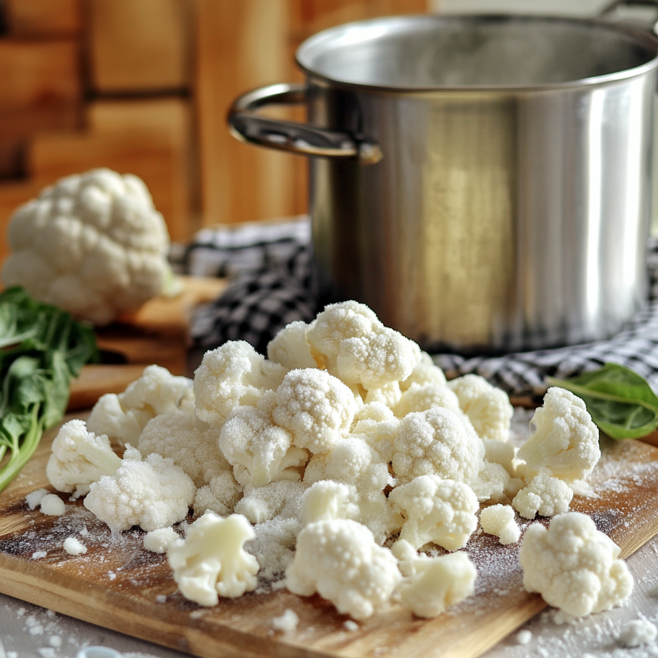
- Going by actual dimensions, which is the bigger object here, the pile of cauliflower florets or the cauliflower floret at (360, 346)?
= pile of cauliflower florets
- Tell me: the pile of cauliflower florets or the pot handle at (291, 129), which is nearer the camera?
= pile of cauliflower florets
- What is the depth value of the cauliflower floret at (360, 346) (m)? A rough figure will do. Number only.
= 0.69
